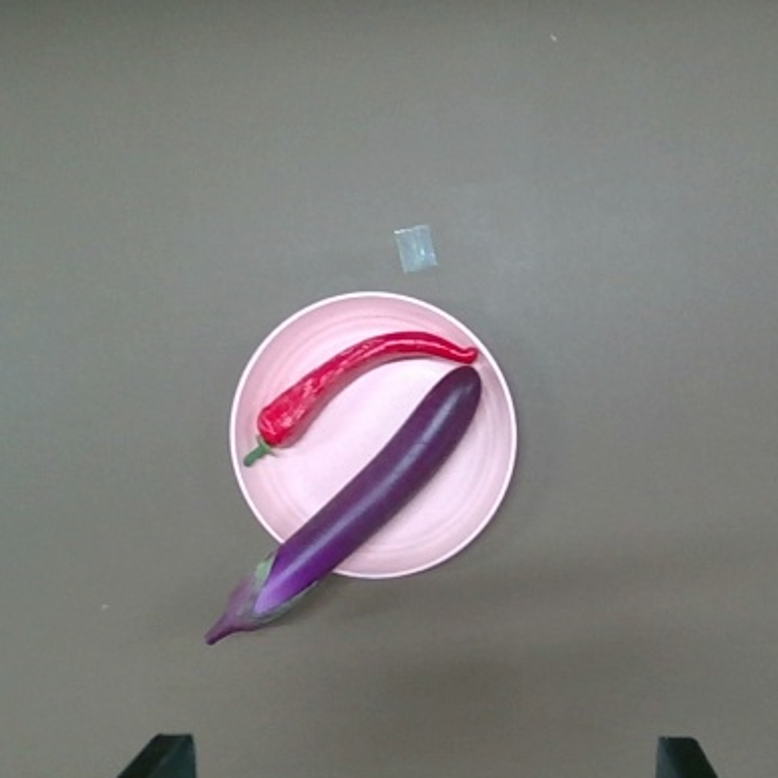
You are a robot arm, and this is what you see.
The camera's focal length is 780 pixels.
Q1. Is the purple eggplant at (429, 435)'s width under 1 centimeter?
A1. No.

Q2. Depth reading at the chili at (292, 411)?
A2. 53.8 centimeters.

Q3. How far away from the viewer does the purple eggplant at (429, 435) sit?
A3. 52.6 centimeters.

Q4. I'd like the real length of the purple eggplant at (429, 435), please.
A4. 23.3 centimeters.

